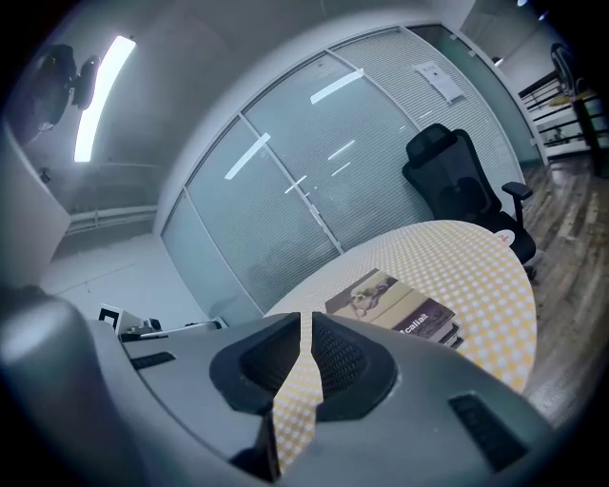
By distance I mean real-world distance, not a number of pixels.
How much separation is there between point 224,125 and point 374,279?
181.9 cm

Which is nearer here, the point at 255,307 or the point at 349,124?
the point at 349,124

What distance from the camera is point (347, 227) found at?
109.3 centimetres

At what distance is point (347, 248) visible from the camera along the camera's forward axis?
112.7 centimetres

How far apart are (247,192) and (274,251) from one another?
1.963ft

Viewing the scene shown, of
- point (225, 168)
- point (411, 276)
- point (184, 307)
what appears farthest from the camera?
point (184, 307)

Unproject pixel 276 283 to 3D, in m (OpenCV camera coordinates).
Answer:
(-0.283, 0.406, 1.362)

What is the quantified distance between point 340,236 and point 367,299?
0.892m

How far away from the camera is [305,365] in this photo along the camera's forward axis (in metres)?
0.265

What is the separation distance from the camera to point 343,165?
100.0 cm

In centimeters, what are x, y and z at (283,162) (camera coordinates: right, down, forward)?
(-18.7, -67.1, 110.5)

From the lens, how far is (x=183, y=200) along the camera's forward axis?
146.4cm

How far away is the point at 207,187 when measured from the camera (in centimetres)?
133.2

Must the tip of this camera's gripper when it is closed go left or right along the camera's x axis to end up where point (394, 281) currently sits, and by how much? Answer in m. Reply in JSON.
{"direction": "right", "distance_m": 0.179}

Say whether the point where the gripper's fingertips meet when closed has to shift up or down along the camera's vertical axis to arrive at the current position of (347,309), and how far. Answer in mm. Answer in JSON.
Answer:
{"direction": "down", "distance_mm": 83}

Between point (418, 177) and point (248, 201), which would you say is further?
point (248, 201)

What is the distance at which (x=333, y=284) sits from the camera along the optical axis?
59.5 centimetres

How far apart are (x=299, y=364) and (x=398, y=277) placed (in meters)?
0.337

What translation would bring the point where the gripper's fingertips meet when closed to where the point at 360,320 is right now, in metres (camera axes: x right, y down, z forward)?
(0.100, 0.080, 0.114)

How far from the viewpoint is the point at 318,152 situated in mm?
1022

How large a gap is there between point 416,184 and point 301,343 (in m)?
1.106

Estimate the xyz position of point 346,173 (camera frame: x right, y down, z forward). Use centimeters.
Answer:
(31.3, -52.1, 100.8)

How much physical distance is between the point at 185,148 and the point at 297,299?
7.080 ft

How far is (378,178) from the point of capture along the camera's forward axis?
95.6 centimetres

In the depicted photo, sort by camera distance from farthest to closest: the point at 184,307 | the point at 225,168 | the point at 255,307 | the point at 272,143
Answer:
the point at 184,307
the point at 255,307
the point at 225,168
the point at 272,143

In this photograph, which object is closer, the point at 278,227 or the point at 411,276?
the point at 411,276

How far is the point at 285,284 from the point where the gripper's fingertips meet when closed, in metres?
1.294
